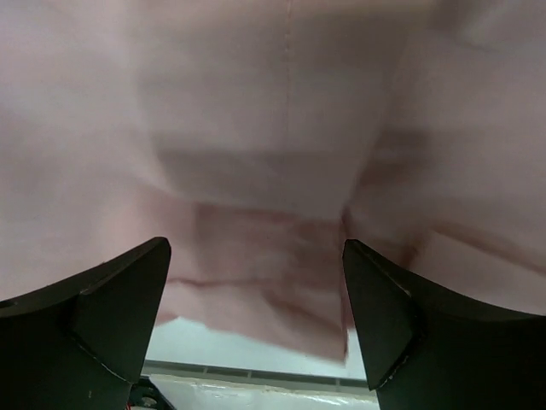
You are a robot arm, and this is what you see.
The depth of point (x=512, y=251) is 0.140 metres.
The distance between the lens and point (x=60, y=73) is 0.141 metres.
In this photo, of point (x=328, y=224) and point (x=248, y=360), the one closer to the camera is point (x=328, y=224).
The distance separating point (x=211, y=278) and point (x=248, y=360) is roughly 0.172 metres.
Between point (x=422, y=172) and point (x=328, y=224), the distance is 0.047 metres.
